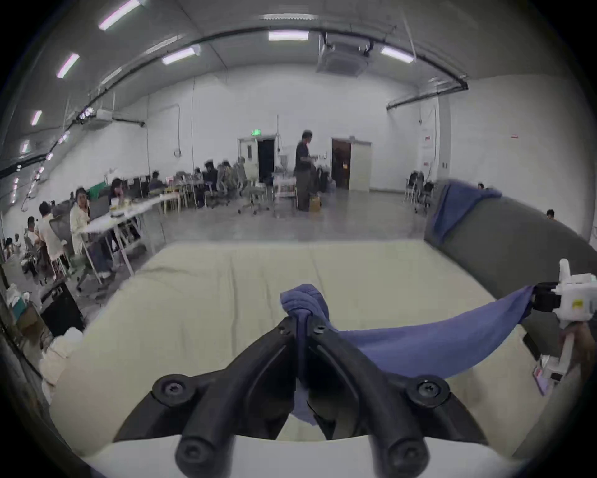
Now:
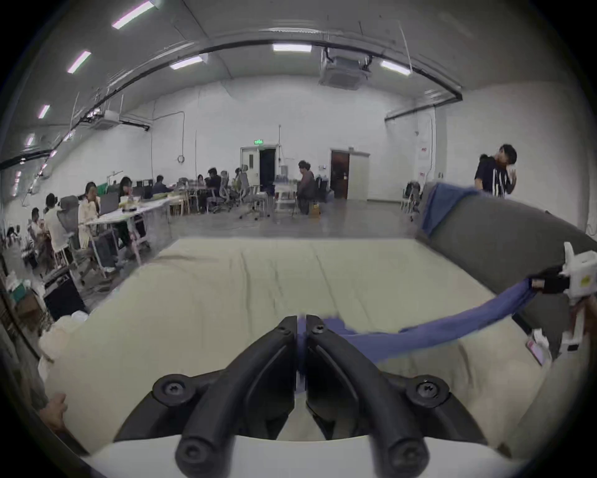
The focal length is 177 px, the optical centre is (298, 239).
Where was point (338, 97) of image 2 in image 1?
[338, 85]
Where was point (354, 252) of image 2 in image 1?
[359, 261]
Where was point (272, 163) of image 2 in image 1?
[271, 154]
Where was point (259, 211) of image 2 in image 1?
[258, 204]
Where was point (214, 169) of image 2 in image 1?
[210, 162]
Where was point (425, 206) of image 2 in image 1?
[437, 207]
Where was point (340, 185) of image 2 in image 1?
[341, 174]
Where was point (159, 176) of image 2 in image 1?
[155, 172]
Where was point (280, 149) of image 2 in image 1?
[279, 139]
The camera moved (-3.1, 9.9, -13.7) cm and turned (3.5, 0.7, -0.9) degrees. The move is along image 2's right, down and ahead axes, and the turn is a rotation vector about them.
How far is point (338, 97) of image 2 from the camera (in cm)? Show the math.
Match in image 1: (338, 85)
Lens distortion: too large to triangulate
Depth by eye ≈ 549.3 cm
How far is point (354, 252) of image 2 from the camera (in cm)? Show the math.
Match in image 1: (359, 261)
Lens distortion: small
Corrected for the turn = (359, 261) rotated by (-3.5, -0.7, 0.9) degrees = (357, 273)
Parallax in y = 273 − 252 = 21 px
Pixels from centre = 273 − 239 = 34 px
Depth = (focal length × move down − pixels from centre × move ahead) ÷ parallax = (177 × 9.9 − 34 × (-13.7)) ÷ 21 = (1752.3 − (-465.8)) ÷ 21 = 2218.1 ÷ 21 = 105.6 cm
